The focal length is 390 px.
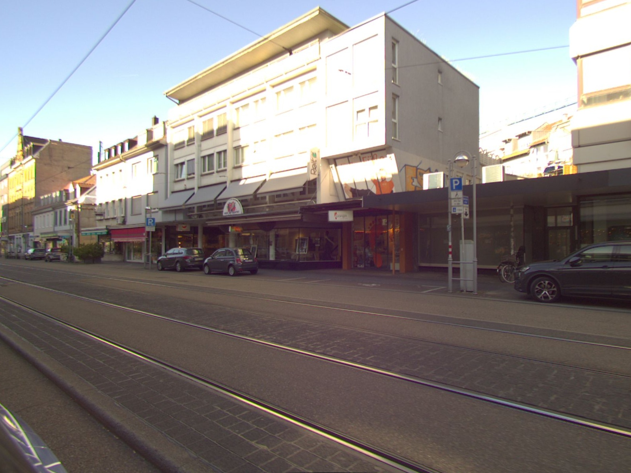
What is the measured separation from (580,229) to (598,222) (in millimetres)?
1682

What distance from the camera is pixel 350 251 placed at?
2345 cm

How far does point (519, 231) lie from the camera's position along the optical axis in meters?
17.2

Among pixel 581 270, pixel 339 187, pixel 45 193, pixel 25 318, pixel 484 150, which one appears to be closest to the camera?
pixel 25 318

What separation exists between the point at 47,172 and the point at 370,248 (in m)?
69.1

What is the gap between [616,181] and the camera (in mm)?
11289

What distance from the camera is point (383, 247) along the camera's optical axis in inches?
1017

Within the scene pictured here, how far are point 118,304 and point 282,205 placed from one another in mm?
14683

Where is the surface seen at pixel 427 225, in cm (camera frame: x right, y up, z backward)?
(589, 57, -2033)

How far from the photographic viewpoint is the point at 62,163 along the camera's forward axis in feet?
234

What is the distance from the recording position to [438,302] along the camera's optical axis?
10.5 metres

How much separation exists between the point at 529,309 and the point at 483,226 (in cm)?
958

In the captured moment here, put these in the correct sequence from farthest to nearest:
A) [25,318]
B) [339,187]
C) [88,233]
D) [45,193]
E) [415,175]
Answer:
[45,193]
[88,233]
[339,187]
[415,175]
[25,318]

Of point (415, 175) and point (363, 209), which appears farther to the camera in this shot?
point (415, 175)

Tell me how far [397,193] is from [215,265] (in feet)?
34.5

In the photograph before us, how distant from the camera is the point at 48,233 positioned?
2431 inches

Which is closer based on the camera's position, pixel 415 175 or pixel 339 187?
pixel 415 175

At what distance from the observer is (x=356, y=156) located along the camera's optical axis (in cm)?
2124

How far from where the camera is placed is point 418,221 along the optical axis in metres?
20.7

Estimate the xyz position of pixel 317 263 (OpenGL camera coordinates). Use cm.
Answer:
(15, -173, -2636)

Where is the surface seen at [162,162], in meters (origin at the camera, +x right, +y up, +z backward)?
(-13.51, 6.38, -35.54)

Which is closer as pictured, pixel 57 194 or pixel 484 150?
pixel 484 150

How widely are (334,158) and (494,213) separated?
29.4ft
